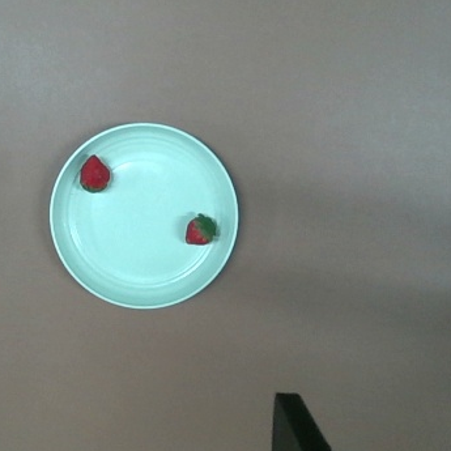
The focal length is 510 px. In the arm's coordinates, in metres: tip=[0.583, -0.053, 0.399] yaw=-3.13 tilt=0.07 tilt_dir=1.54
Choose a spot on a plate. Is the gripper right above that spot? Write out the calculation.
Plate: at (119, 237)
Spot straight below the gripper: (148, 231)
Error right in the picture ≈ -0.032 m
Error up in the picture ≈ -0.007 m
Picture right, in the arm's axes = (cos(yaw), sin(yaw)) = (cos(-3.13), sin(-3.13)) = (-1.000, -0.012)
Picture up, in the arm's axes = (-sin(yaw), cos(yaw)) = (0.012, -1.000)
Move = error right × picture right + error up × picture up = -0.032 × (-1.000, -0.012) + (-0.007) × (0.012, -1.000) = (0.032, 0.007) m
Target = tip + move = (0.583, -0.053) + (0.032, 0.007) = (0.615, -0.046) m
Distance to move = √(0.032² + 0.007²) = 0.033 m
Lined up (within 0.02 m)? 0.033 ≥ 0.02, so no
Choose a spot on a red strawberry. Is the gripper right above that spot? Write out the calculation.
Red strawberry: at (96, 175)
Spot straight below the gripper: (148, 231)
Error right in the picture ≈ -0.052 m
Error up in the picture ≈ 0.062 m
Picture right, in the arm's axes = (cos(yaw), sin(yaw)) = (cos(-3.13), sin(-3.13)) = (-1.000, -0.012)
Picture up, in the arm's axes = (-sin(yaw), cos(yaw)) = (0.012, -1.000)
Move = error right × picture right + error up × picture up = -0.052 × (-1.000, -0.012) + 0.062 × (0.012, -1.000) = (0.053, -0.061) m
Target = tip + move = (0.583, -0.053) + (0.053, -0.061) = (0.636, -0.114) m
Distance to move = √(0.053² + (-0.061)²) = 0.081 m
Lined up (within 0.02 m)? 0.081 ≥ 0.02, so no
